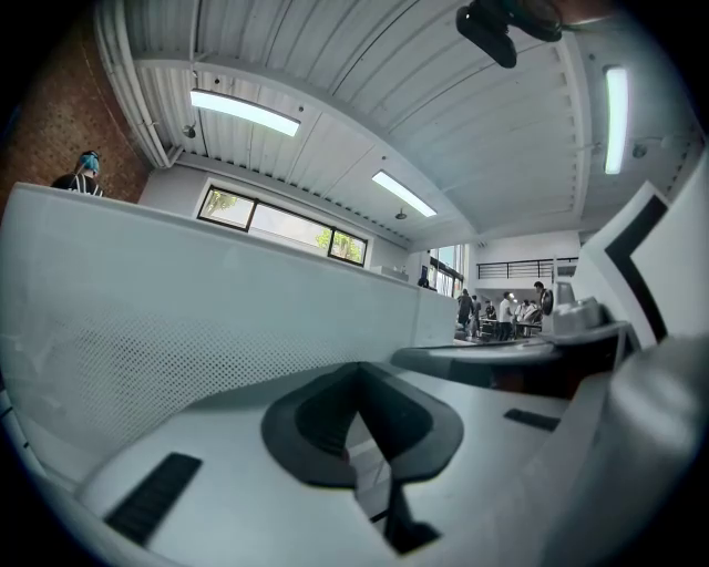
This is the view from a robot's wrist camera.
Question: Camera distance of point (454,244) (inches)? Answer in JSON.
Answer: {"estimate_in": 128.1}

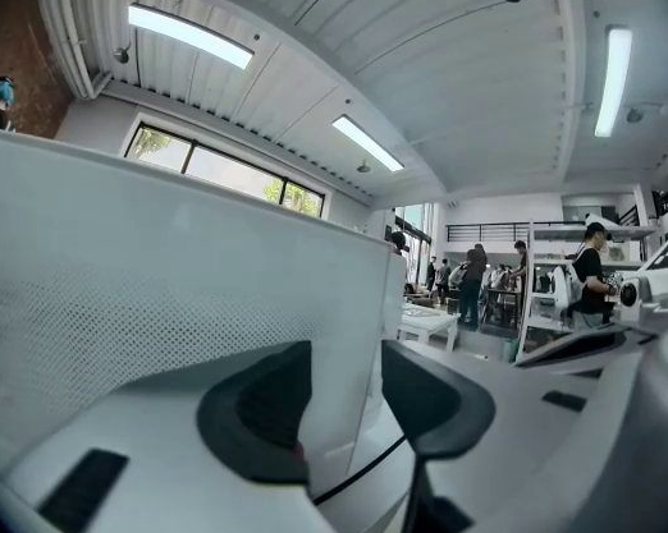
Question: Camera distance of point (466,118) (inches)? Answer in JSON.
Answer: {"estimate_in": 59.3}

